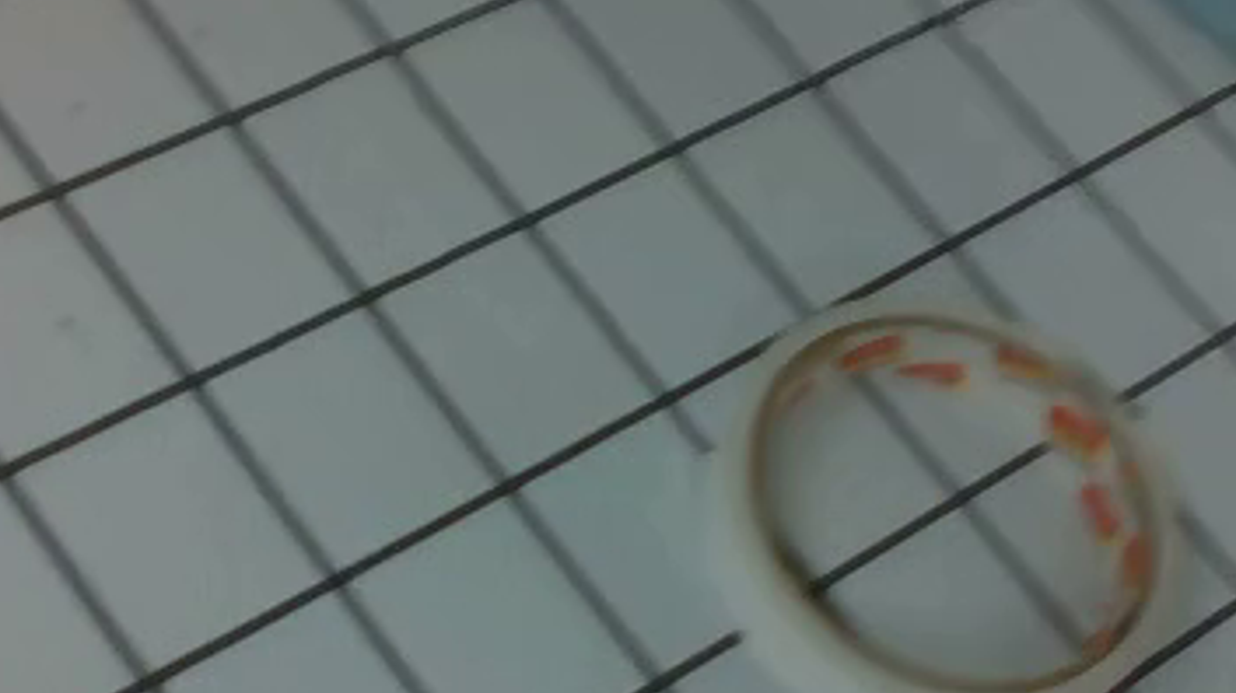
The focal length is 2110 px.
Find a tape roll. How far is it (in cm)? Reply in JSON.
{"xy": [877, 344], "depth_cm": 41.7}
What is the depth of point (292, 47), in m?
0.432
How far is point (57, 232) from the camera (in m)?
0.400
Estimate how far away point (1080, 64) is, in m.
0.477
